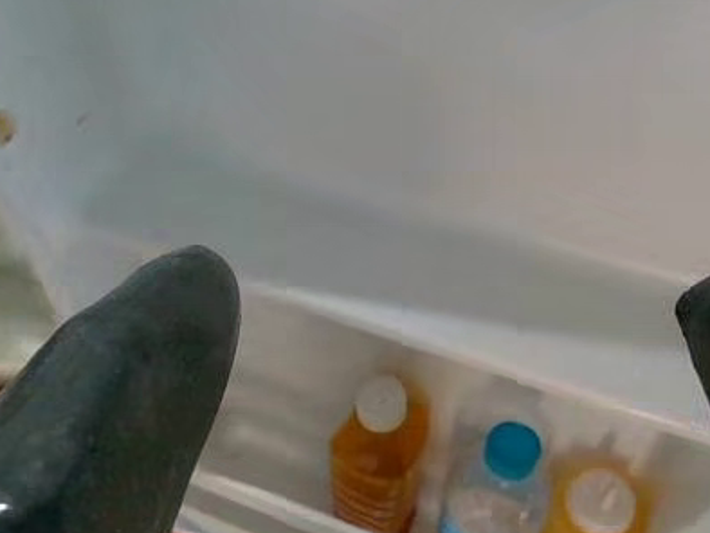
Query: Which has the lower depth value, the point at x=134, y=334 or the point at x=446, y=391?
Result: The point at x=134, y=334
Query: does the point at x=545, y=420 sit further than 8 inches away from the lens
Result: Yes
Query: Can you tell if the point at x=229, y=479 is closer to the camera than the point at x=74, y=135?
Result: No
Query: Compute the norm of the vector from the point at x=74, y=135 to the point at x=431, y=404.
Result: 10.1 inches
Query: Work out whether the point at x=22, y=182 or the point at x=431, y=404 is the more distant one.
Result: The point at x=431, y=404
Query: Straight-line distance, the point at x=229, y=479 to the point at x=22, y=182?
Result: 10.3 inches
